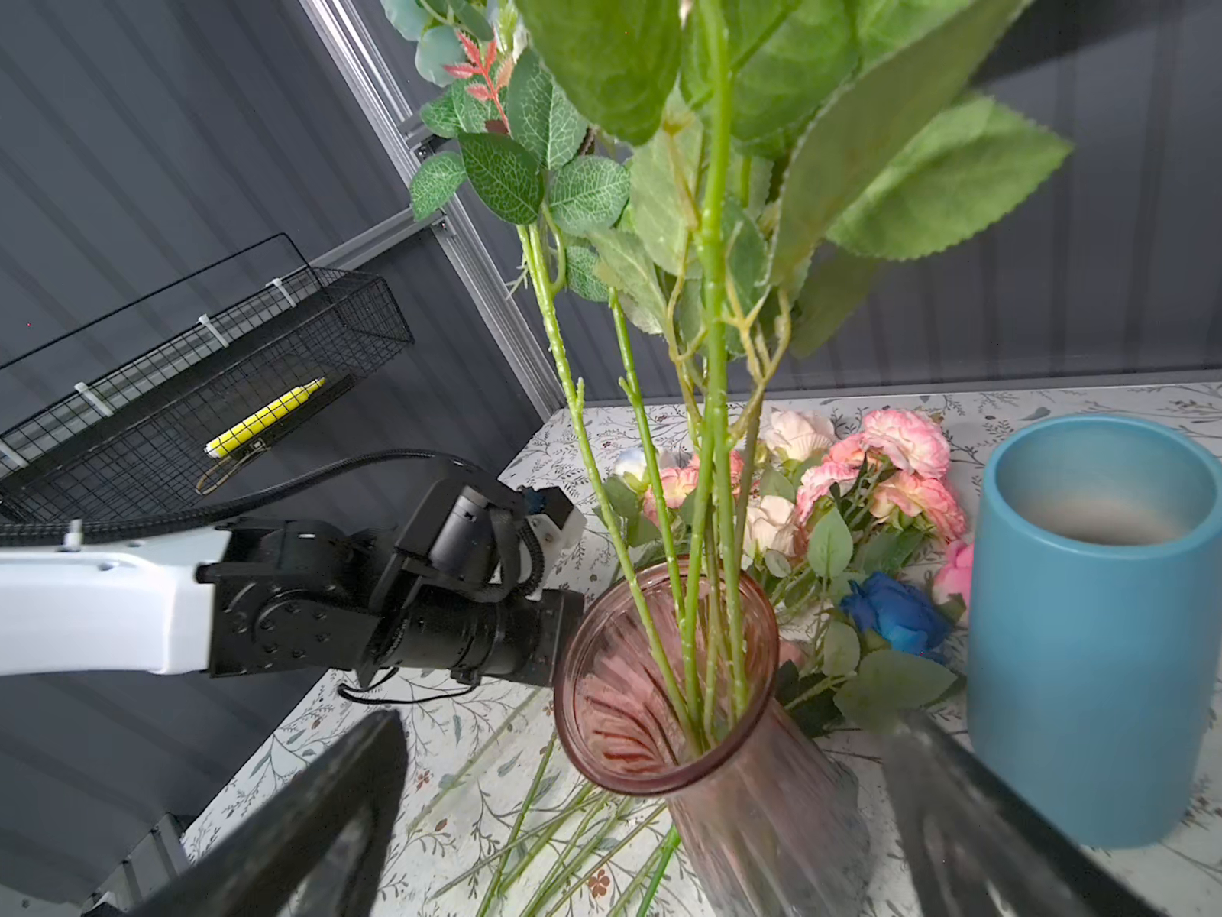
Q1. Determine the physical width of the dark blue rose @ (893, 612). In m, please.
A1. 0.042

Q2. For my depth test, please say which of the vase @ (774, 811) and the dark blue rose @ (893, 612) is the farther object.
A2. dark blue rose

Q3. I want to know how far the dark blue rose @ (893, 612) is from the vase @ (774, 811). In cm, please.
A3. 16.5

